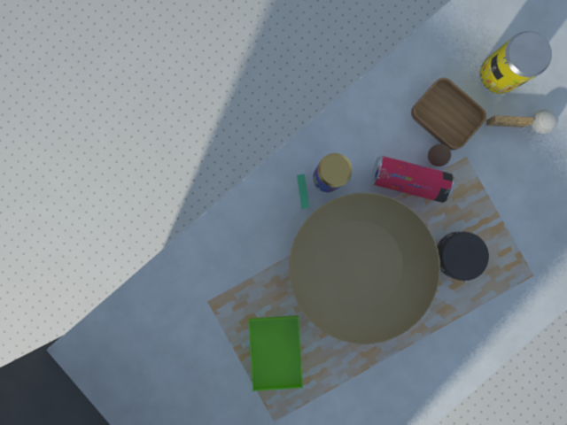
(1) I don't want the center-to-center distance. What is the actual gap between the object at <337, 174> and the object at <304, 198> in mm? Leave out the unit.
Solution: 13
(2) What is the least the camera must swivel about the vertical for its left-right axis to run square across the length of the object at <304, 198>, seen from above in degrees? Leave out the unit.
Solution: 8
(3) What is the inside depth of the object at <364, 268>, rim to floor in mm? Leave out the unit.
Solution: 59
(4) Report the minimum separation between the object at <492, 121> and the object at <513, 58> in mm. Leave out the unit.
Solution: 47
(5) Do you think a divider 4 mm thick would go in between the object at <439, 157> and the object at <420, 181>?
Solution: Yes.
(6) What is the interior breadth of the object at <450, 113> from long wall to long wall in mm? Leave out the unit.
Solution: 82
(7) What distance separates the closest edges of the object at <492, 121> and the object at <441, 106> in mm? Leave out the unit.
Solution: 7
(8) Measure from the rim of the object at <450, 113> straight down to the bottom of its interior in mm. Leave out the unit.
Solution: 15
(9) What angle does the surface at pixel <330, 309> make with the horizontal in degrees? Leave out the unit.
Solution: 36
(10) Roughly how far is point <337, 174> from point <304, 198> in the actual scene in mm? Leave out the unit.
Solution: 139
